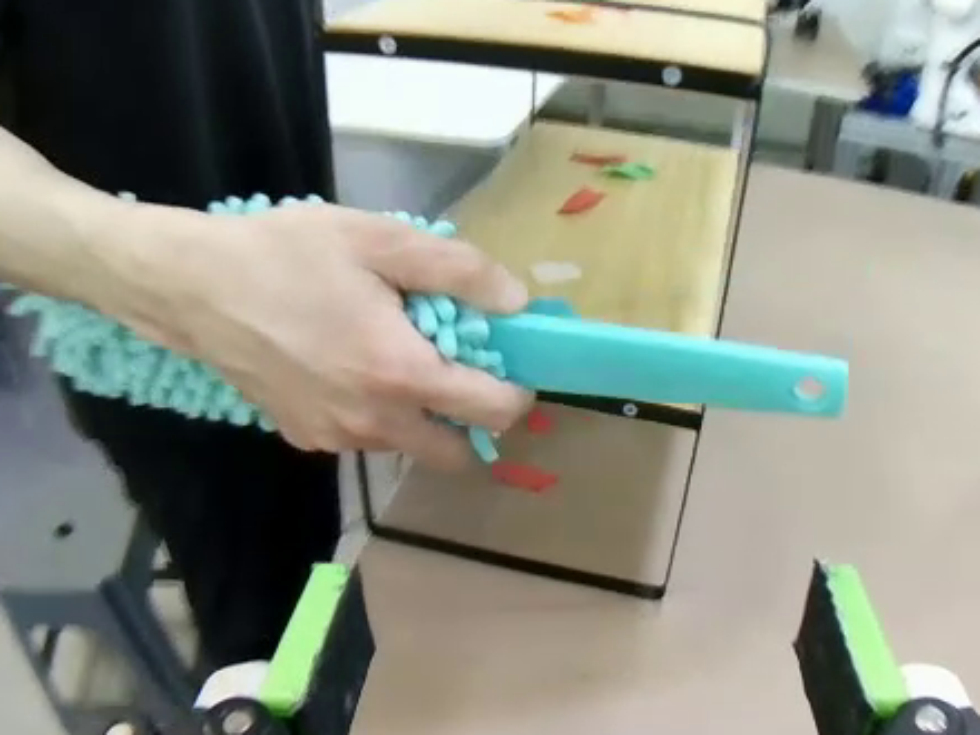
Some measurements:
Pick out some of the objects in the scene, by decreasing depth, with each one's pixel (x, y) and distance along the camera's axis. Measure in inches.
white table: [408, 134], 46.3 in
red paper scrap: [528, 477], 23.4 in

